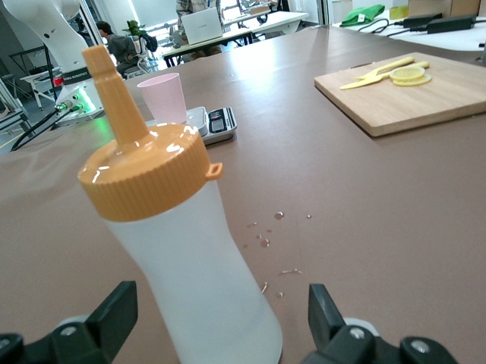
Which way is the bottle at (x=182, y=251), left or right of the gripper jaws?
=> left
